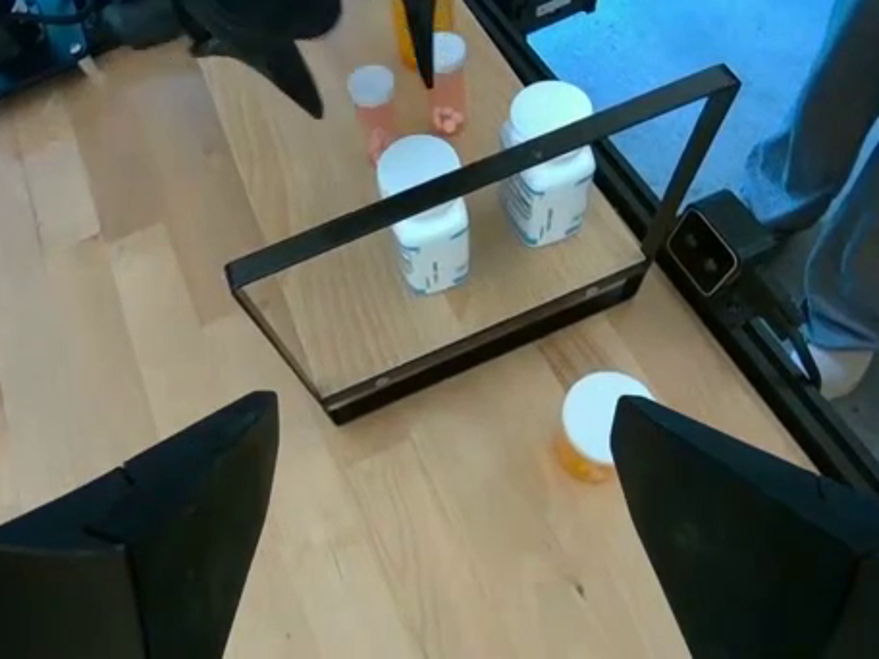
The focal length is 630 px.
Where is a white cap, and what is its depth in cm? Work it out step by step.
Pixel: (588, 409)
Edge pixels: (577, 449), (621, 375)
Size in pixels = √((621 − 577)² + (449 − 375)²) = 86 px
Real size ≈ 4.2 cm
Depth = focal length × real size ÷ size in pixels = 630 × 4.2 ÷ 86 = 30.8 cm
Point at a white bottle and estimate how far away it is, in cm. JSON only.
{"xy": [417, 158], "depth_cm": 29.7}
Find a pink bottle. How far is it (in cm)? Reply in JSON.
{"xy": [371, 81], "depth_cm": 35.2}
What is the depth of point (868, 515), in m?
0.065
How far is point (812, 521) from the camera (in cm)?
6.3
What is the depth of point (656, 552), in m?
0.092
